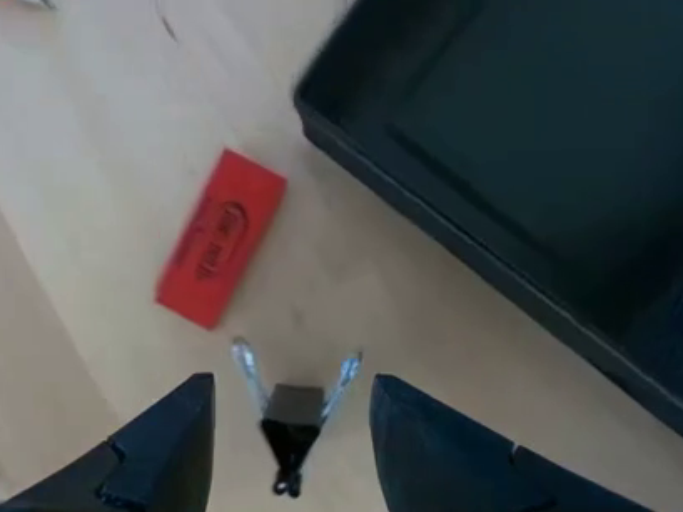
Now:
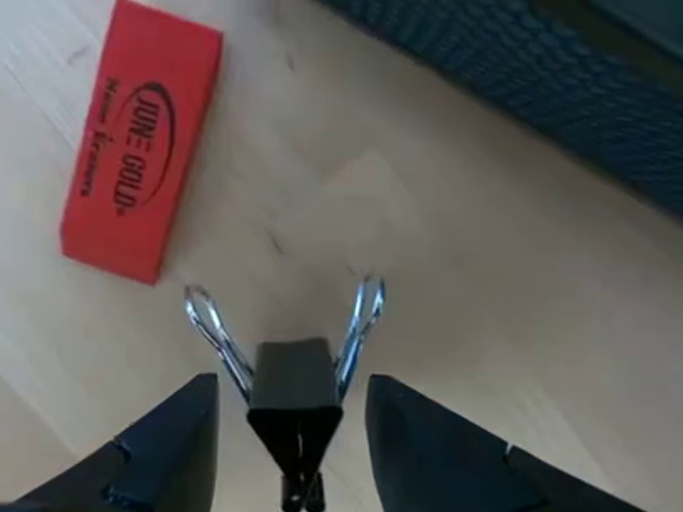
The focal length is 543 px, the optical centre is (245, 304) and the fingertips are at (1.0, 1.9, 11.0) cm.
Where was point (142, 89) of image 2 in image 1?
[229, 204]
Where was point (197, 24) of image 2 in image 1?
[271, 171]
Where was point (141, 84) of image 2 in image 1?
[228, 201]
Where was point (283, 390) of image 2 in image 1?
[286, 412]
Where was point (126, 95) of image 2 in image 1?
[217, 207]
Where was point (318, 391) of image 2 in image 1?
[309, 416]
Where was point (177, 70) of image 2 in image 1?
[253, 196]
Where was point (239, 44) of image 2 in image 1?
[296, 187]
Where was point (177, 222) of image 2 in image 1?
[236, 292]
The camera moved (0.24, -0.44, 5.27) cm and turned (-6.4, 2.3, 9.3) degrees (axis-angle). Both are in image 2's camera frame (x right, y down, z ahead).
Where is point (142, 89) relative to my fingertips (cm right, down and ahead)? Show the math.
Same point in image 1: (229, 204)
Lens distortion: small
Corrected for the turn = (229, 204) rotated by (6.4, -2.3, -9.3) degrees = (185, 145)
Shift in y = 145 − 89 = 56 px
Pixels from centre = 145 − 304 = -159 px
Depth = (focal length × move down − pixels from centre × move ahead) ÷ shift = (543 × (-0.44) − (-159) × 5.27) ÷ 56 = (-238.92 − (-837.93)) ÷ 56 = 599.01 ÷ 56 = 10.7 cm
Right of the camera = (x − centre x) × depth ÷ focal length = (142 − 245) × 10.7 ÷ 543 = -2.0 cm
Down from the camera = (y − centre y) × depth ÷ focal length = (89 − 304) × 10.7 ÷ 543 = -4.2 cm
From the fingertips = (right, down, depth) − fingertips = (-2.0, -4.2, 10.7) − (1.0, 1.9, 11.0) = (-3.0, -6.1, -0.3) cm
Between the fingers? no
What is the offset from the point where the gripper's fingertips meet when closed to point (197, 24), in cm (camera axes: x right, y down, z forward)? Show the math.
Same point in image 1: (271, 171)
Lens distortion: small
Corrected for the turn = (271, 171) rotated by (6.4, -2.3, -9.3) degrees = (222, 104)
Shift in y = 104 − 24 = 80 px
Pixels from centre = 104 − 304 = -200 px
Depth = (focal length × move down − pixels from centre × move ahead) ÷ shift = (543 × (-0.44) − (-200) × 5.27) ÷ 80 = (-238.92 − (-1054)) ÷ 80 = 815.08 ÷ 80 = 10.2 cm
Right of the camera = (x − centre x) × depth ÷ focal length = (197 − 245) × 10.2 ÷ 543 = -0.9 cm
Down from the camera = (y − centre y) × depth ÷ focal length = (24 − 304) × 10.2 ÷ 543 = -5.3 cm
From the fingertips = (right, down, depth) − fingertips = (-0.9, -5.3, 10.2) − (1.0, 1.9, 11.0) = (-1.9, -7.2, -0.8) cm
Between the fingers? no
